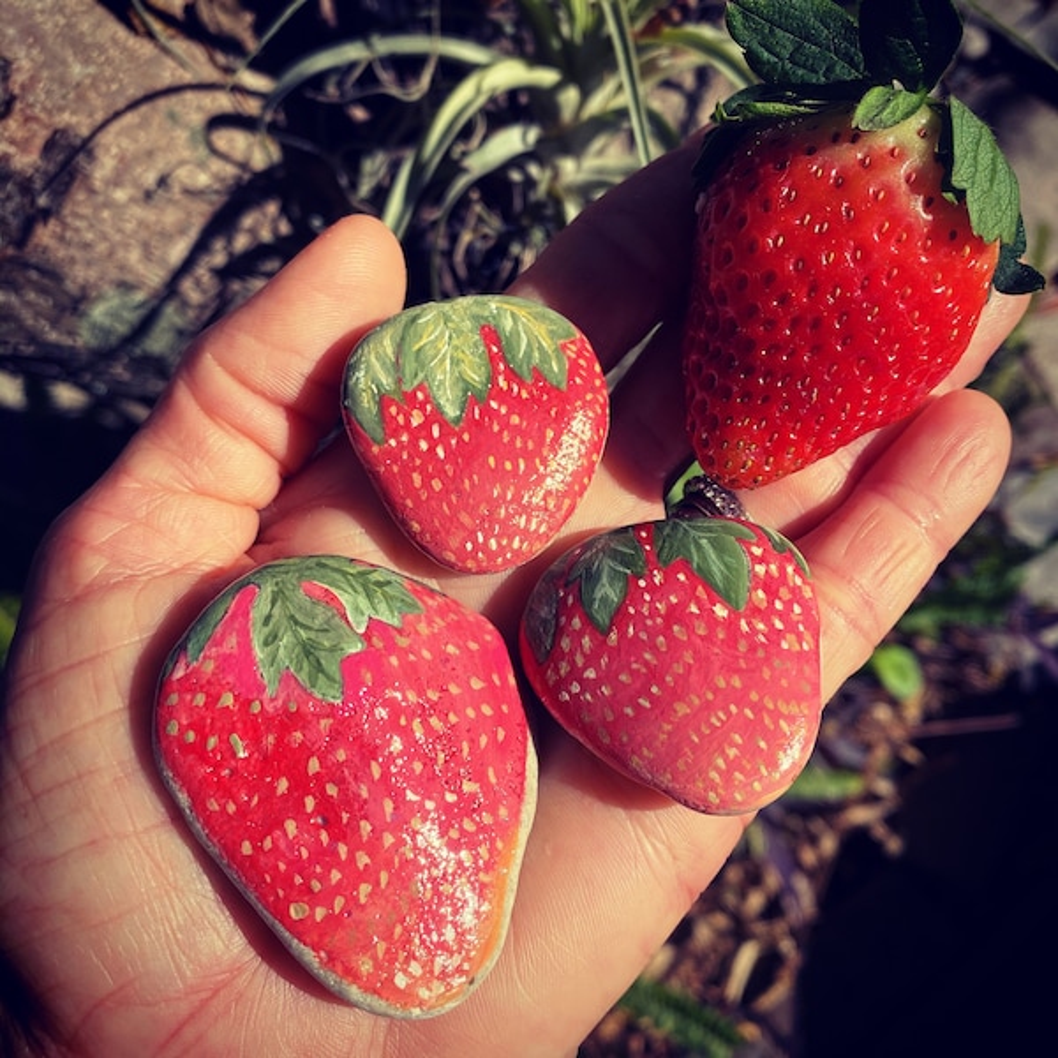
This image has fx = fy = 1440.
Q1. Tell me the distance from the viewpoint to the green plant leaf at 372,55.
A. 23.9 centimetres B. 12.7 centimetres
A1. A

Q2. Say the depth of the large painted strawberry stone at 355,774.
A. 12.6 centimetres B. 25.3 centimetres C. 17.9 centimetres D. 35.8 centimetres
A2. C

Q3. Length of the straight line joining the large painted strawberry stone at 355,774 and the green plant leaf at 372,55?
A. 5.9 centimetres B. 12.5 centimetres
A3. B

Q4. Which has more distance from the camera: the surface at 970,492 or the surface at 1020,817?
A. the surface at 1020,817 B. the surface at 970,492
A4. A

Q5. The surface at 1020,817 from the surface at 849,161, distance?
A. 16.9 centimetres B. 29.7 centimetres
A5. A

Q6. What's the z-distance of the surface at 849,161 from the camera?
A. 39.8 centimetres B. 58.7 centimetres C. 27.0 centimetres D. 18.3 centimetres
A6. D

Q7. The surface at 318,284 — depth?
A. 222.1 centimetres B. 20.9 centimetres C. 101.1 centimetres D. 46.0 centimetres
A7. B

